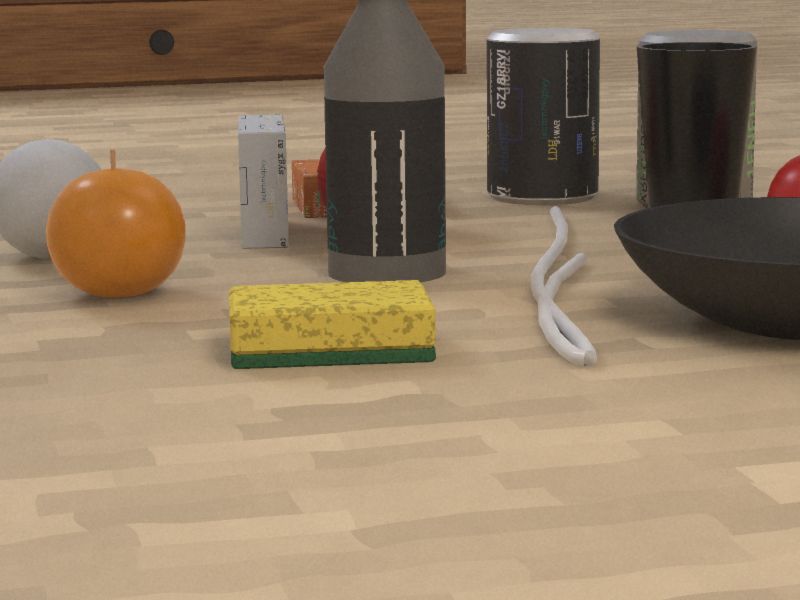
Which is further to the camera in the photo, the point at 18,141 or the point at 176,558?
the point at 18,141

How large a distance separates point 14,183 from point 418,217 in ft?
0.74

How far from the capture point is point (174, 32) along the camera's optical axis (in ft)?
6.66

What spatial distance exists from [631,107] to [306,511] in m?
1.22

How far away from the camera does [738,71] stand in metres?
1.00

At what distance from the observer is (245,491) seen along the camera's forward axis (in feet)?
2.00

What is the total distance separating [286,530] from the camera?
0.57m

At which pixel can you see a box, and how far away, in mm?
(263, 181), 1041 mm

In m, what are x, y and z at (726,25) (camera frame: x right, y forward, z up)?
(0.524, 2.937, 0.441)

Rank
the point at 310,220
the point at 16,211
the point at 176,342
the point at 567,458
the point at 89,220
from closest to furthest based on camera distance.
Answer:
the point at 567,458 → the point at 176,342 → the point at 89,220 → the point at 16,211 → the point at 310,220

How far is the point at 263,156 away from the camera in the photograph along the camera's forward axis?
3.407 ft

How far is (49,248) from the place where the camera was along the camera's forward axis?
90.8cm

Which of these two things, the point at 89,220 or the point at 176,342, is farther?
the point at 89,220

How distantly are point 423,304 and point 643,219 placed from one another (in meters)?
0.16

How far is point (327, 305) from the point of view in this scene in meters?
0.78

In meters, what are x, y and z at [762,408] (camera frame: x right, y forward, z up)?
(0.139, 0.703, -0.042)

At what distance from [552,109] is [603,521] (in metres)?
0.63

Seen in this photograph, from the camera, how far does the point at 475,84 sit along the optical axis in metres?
2.01
